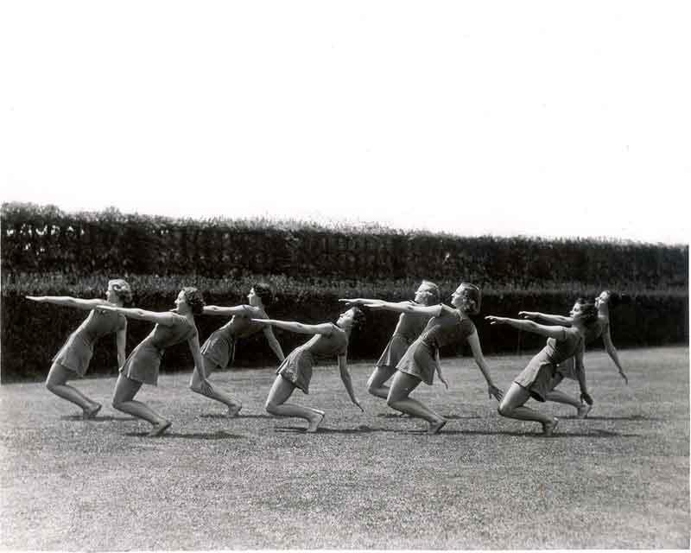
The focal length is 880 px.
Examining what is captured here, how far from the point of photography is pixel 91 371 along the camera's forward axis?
37.6ft

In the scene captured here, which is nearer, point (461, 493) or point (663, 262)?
point (461, 493)

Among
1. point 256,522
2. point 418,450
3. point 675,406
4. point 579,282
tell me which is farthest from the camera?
point 579,282

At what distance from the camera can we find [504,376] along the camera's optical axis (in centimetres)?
1236

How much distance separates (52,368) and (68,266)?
321 cm

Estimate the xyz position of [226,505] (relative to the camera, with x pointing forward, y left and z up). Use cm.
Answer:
(706, 96, -184)

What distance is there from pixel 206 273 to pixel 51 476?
21.3 ft

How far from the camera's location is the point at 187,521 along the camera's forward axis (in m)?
6.77

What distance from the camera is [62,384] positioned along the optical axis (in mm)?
9297

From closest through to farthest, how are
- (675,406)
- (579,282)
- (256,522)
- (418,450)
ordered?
1. (256,522)
2. (418,450)
3. (675,406)
4. (579,282)

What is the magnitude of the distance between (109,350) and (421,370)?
470 centimetres

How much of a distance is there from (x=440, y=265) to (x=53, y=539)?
7.36 metres

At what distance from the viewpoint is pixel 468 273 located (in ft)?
44.6

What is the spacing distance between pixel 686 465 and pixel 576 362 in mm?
1595

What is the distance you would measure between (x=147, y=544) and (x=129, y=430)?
2.56 m

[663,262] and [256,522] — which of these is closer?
[256,522]

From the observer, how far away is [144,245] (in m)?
13.3

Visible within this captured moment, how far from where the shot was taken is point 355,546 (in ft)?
21.6

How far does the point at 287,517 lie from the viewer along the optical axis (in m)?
6.87

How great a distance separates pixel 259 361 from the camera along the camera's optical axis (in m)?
12.7

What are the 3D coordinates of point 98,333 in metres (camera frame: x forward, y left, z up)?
(9.45, 2.67, -0.62)

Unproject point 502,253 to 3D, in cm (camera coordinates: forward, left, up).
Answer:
(1405, -252, 37)
